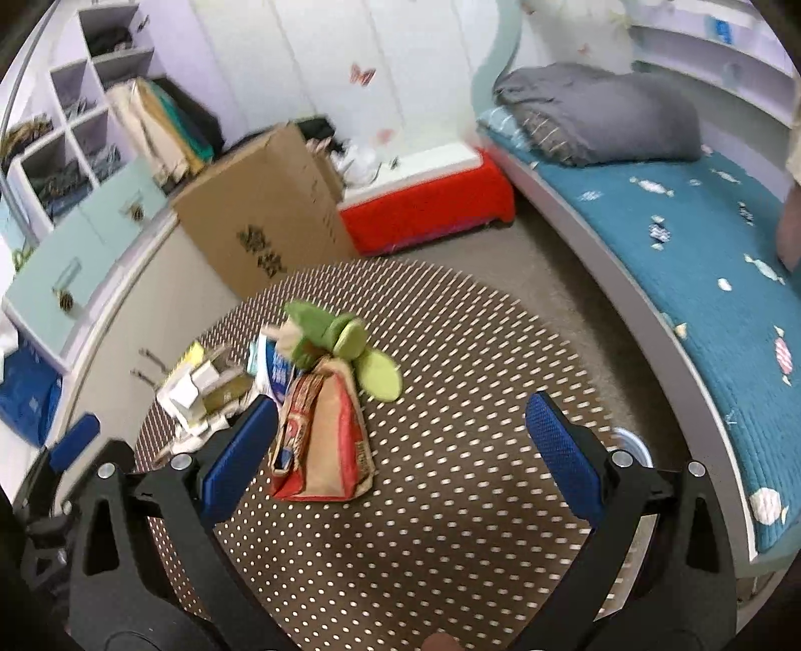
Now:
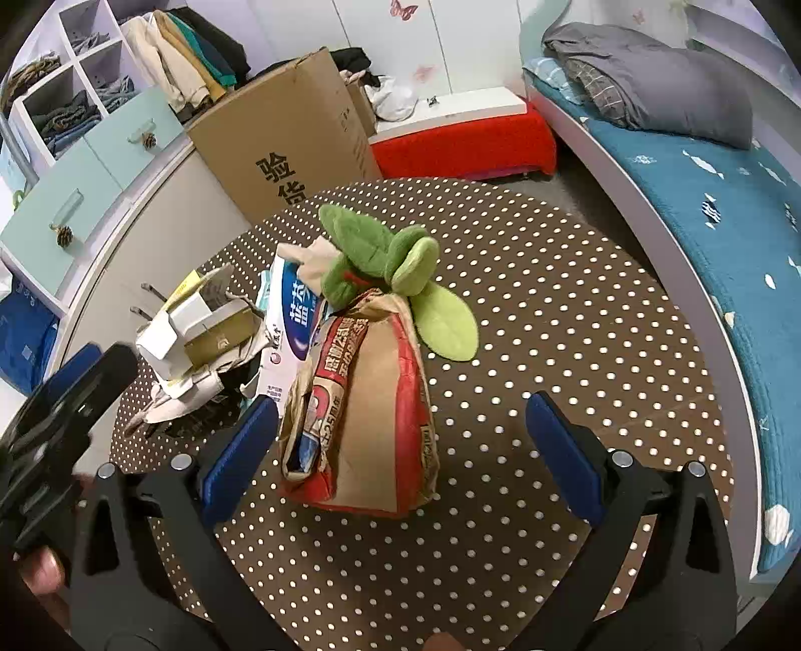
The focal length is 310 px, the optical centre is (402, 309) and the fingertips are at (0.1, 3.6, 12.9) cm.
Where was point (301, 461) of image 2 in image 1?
[282, 463]
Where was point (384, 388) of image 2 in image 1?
[332, 418]
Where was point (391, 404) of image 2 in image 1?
[336, 428]
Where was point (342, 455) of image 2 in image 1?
[308, 462]
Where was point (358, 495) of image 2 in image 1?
[319, 487]
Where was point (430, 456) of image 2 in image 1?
[364, 461]
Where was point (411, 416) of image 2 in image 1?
[349, 435]
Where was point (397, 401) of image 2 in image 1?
[339, 426]
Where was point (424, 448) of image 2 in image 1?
[359, 456]
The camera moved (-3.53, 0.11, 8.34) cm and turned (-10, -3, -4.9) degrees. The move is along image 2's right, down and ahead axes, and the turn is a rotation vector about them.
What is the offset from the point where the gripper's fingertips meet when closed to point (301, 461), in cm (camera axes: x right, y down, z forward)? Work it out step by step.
Same point in image 1: (282, 463)
Lens distortion: too large to triangulate
Depth ≈ 11.4 cm
Right of the camera ≈ -4.2 cm
Down from the camera ≈ 6.4 cm
Offset = (right, down, depth) - fingertips = (-4.2, 6.4, 11.4) - (0.1, 3.6, 12.9) = (-4.3, 2.8, -1.5) cm
Between the fingers? no
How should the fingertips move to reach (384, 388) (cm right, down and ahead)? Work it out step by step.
Same point in image 1: (332, 418)
Lens distortion: too large to triangulate
Depth ≈ 13.2 cm
Right of the camera = (x - centre x) * depth / focal length = (384 - 402) * 13.2 / 310 = -0.8 cm
Down from the camera = (y - centre y) * depth / focal length = (388 - 309) * 13.2 / 310 = 3.4 cm
Offset = (right, down, depth) - fingertips = (-0.8, 3.4, 13.2) - (0.1, 3.6, 12.9) = (-0.9, -0.2, 0.3) cm
Between the fingers? yes
